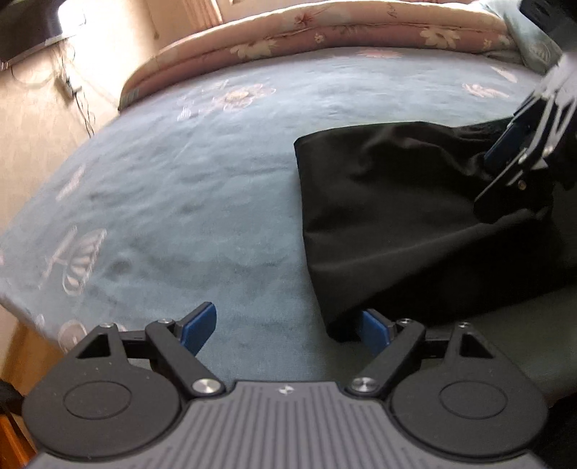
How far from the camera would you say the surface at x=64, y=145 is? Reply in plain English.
The distance between the lens and the surface at x=64, y=145 is 39.5 inches.
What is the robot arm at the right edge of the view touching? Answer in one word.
Cloth
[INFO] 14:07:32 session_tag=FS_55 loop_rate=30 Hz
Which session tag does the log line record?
FS_55
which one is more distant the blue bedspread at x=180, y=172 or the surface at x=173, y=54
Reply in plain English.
Checking the blue bedspread at x=180, y=172 against the surface at x=173, y=54, the farther from the camera turns out to be the surface at x=173, y=54.
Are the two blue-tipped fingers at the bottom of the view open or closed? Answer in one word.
Open
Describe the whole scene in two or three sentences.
A dark piece of fabric lies on a blue-grey bed cover with a pale flower pattern. A gripper with blue fingertips reaches in from the bottom, and part of another robot arm is visible at the right. A pink floral cover is bunched along the far edge of the bed.
